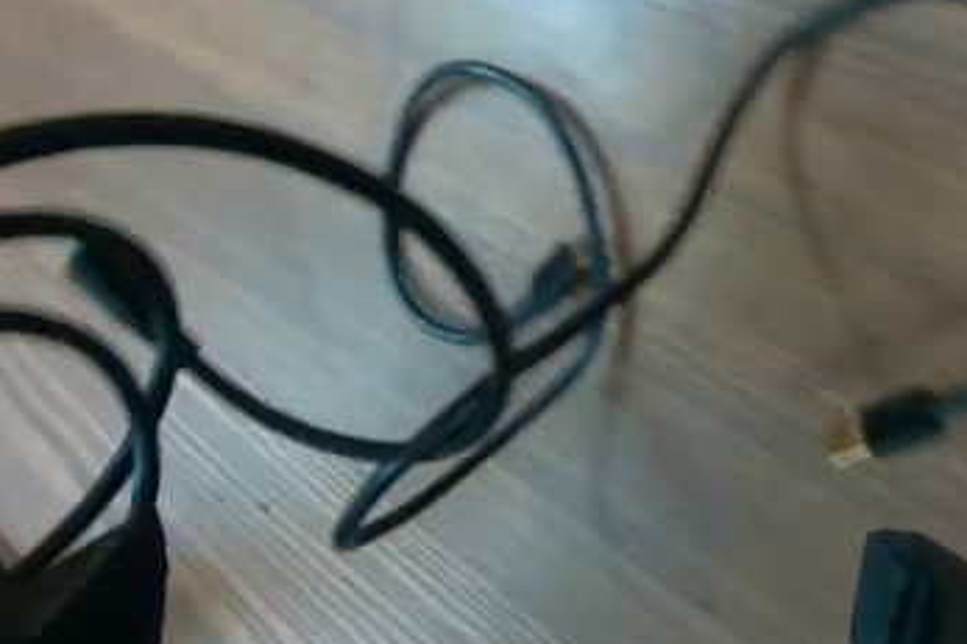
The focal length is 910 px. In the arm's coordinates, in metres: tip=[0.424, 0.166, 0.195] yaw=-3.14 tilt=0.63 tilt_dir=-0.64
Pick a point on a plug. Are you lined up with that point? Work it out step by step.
Plug: pixel (887, 422)
Where the gripper would land if lowered vertically: (869, 319)
Offset right in the image ~ 0.006 m
Offset up in the image ~ -0.031 m
Image right, in the arm's axes = (cos(yaw), sin(yaw)) = (cos(-3.14), sin(-3.14)) = (-1.000, -0.002)
Image up, in the arm's axes = (-sin(yaw), cos(yaw)) = (0.002, -1.000)
Move = offset right * image right + offset up * image up = 0.006 * (-1.000, -0.002) + (-0.031) * (0.002, -1.000) = (-0.006, 0.031) m
New position = tip + move = (0.424, 0.166) + (-0.006, 0.031) = (0.418, 0.197) m
Length of the move = sqrt((-0.006)**2 + 0.031**2) = 0.032 m
Lined up (within 0.02 m)? 0.032 >= 0.02, so no
